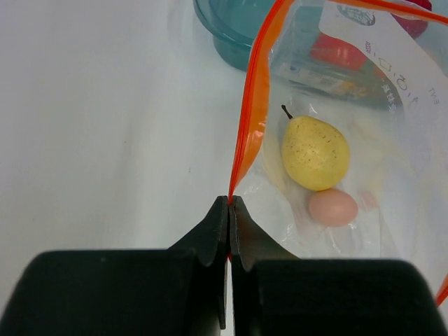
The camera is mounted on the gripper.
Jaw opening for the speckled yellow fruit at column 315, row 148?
0.078 metres

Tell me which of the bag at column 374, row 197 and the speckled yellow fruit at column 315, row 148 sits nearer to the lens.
the speckled yellow fruit

